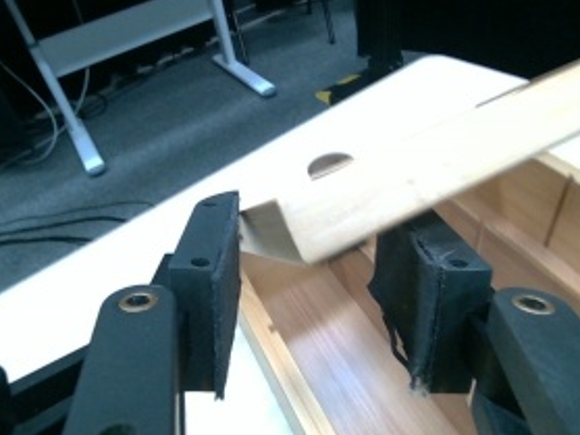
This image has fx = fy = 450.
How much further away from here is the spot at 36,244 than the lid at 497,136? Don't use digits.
One thousand two hundred ninety-eight millimetres.
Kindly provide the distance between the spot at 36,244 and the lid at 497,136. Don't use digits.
One thousand five hundred forty-seven millimetres.
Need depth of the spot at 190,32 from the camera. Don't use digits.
Two thousand three hundred three millimetres.
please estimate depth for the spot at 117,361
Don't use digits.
Fifty-seven millimetres.
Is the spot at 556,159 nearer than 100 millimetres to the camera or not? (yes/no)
No.
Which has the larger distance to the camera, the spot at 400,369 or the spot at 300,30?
The spot at 300,30.
